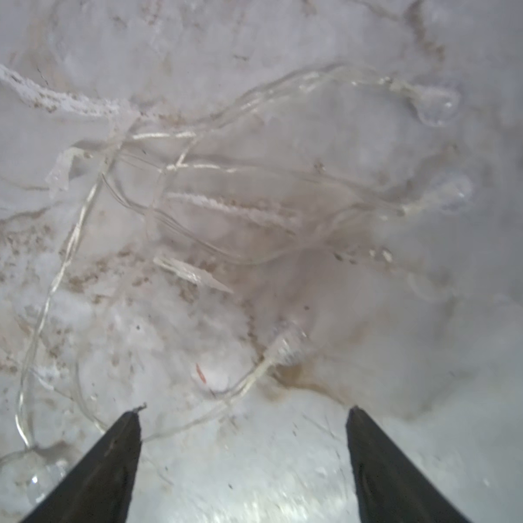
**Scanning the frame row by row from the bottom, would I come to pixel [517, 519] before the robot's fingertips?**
yes

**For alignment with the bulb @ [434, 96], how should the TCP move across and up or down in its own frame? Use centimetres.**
7.8 centimetres to the right; 9.0 centimetres up

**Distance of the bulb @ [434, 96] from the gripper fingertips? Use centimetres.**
14.1 centimetres

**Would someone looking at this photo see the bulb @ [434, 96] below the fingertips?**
no

